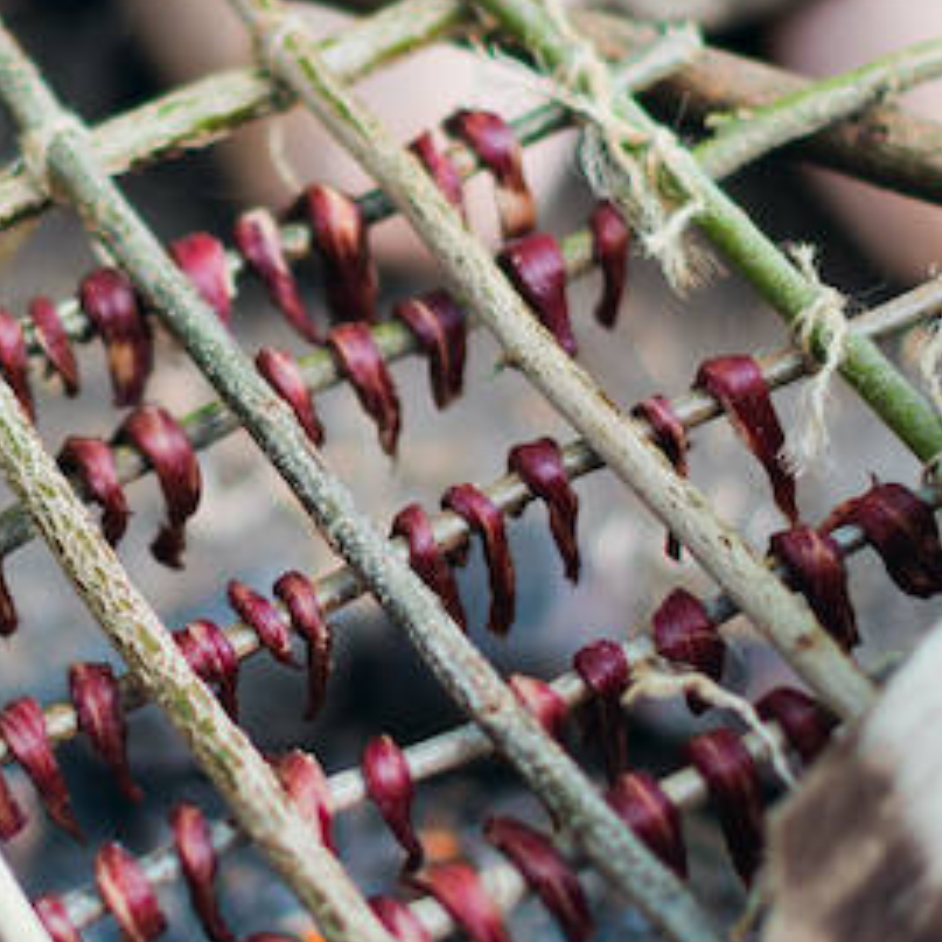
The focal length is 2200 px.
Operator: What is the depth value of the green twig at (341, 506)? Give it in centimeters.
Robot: 64.8
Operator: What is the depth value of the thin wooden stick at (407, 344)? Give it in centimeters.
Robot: 72.6
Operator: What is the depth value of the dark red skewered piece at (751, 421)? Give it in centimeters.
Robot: 68.9
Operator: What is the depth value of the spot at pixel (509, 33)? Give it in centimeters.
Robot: 76.7
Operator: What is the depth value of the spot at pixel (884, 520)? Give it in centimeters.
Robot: 66.1
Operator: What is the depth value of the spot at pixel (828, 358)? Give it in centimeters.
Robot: 66.7
